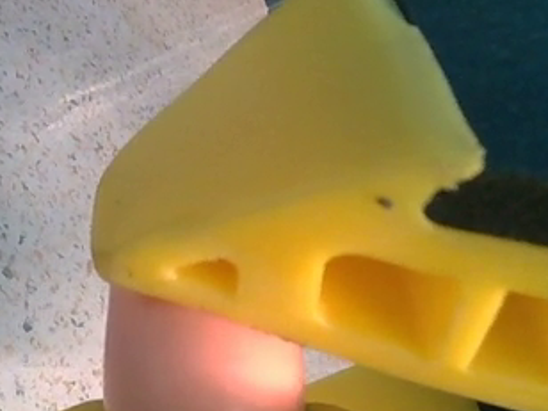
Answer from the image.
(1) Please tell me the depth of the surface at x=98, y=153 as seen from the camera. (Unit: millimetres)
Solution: approx. 275 millimetres
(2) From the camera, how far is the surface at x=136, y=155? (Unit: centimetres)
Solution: approx. 7.3 centimetres
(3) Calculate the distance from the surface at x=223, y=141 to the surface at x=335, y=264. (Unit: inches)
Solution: approx. 0.6 inches
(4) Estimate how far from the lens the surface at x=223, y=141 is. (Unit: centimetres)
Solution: approx. 6.4 centimetres
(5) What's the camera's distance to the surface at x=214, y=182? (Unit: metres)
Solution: approx. 0.061 metres
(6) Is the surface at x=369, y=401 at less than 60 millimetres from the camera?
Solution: no
